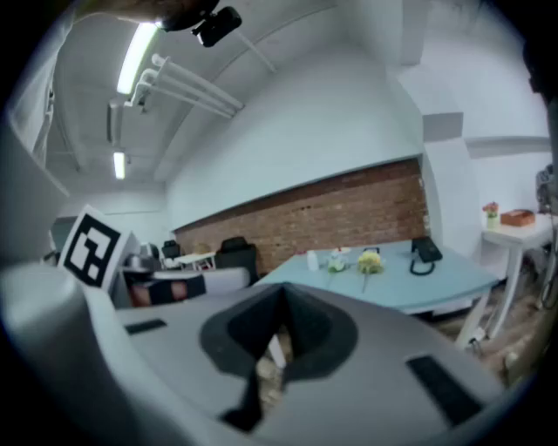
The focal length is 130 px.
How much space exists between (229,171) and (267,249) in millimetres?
1183

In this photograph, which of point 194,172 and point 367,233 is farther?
point 194,172

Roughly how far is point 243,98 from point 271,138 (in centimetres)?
104.7

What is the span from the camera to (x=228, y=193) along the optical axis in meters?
1.712

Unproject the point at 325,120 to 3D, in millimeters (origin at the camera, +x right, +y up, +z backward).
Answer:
(389, 889, -1006)

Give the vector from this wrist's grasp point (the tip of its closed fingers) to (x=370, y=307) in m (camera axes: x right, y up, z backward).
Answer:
(0.056, 0.002, 0.049)

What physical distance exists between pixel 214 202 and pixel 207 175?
1.717 feet

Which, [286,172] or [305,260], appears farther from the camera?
[286,172]

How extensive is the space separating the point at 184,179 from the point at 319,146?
307.8 cm

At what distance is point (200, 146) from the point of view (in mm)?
2169

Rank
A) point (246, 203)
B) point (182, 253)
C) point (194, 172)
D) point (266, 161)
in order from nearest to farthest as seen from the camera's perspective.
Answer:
point (266, 161) → point (246, 203) → point (194, 172) → point (182, 253)

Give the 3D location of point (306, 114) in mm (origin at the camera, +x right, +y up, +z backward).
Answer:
(231, 1022, -1089)

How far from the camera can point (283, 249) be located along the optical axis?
146.7 cm

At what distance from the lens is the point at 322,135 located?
40.86 inches

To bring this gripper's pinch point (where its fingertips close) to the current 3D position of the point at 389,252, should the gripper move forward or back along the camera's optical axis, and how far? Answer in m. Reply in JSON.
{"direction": "forward", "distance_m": 0.646}

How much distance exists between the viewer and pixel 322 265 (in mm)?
857

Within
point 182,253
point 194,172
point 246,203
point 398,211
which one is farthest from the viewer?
point 182,253

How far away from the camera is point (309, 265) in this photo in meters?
0.808

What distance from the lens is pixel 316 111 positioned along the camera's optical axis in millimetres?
1038

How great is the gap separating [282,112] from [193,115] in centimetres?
193.2

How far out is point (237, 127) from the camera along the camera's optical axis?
158.3cm

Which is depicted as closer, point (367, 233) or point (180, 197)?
point (367, 233)

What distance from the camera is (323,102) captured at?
0.991m

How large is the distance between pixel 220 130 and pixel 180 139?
141.1 cm

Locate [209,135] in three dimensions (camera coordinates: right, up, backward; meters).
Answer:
(-1.343, 1.500, -1.972)

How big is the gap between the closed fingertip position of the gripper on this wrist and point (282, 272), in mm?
843

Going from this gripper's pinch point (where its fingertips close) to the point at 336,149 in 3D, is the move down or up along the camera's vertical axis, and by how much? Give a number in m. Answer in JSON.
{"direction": "up", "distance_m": 0.630}
